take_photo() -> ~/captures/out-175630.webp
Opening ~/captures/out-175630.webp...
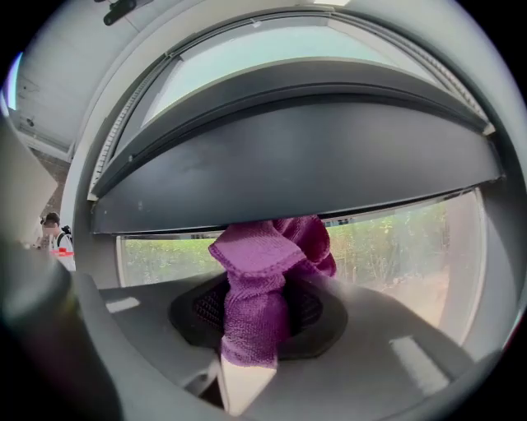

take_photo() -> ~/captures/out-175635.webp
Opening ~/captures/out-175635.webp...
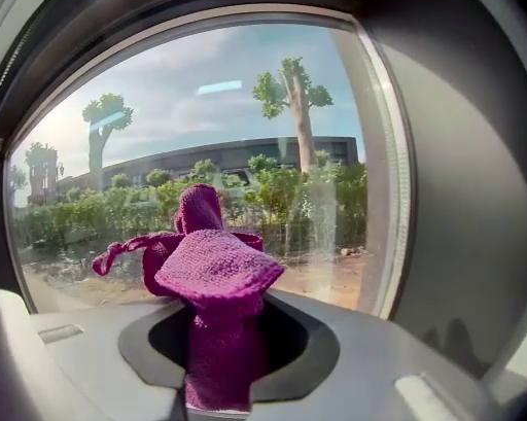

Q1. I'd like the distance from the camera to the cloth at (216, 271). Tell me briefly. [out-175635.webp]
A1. Its depth is about 0.068 metres.

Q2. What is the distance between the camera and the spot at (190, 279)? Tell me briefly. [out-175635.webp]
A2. It's about 0.063 metres away.

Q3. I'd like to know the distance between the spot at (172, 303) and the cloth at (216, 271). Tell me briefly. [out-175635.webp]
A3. It comes to 0.029 metres.

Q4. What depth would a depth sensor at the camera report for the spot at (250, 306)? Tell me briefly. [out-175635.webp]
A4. Looks like 0.065 metres.

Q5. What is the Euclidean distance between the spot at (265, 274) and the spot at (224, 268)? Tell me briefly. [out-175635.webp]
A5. They're about 0.019 metres apart.

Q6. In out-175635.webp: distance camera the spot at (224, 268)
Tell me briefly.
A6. Close to 0.070 metres.

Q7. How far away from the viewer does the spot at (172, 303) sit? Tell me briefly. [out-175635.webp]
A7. Approximately 0.063 metres.

